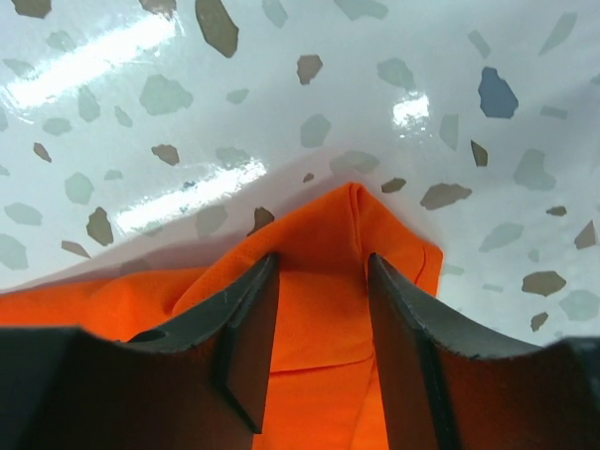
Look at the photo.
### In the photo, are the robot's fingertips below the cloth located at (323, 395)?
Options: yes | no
no

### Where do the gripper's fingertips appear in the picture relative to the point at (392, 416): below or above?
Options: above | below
above

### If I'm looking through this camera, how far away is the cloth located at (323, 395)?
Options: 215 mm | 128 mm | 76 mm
215 mm

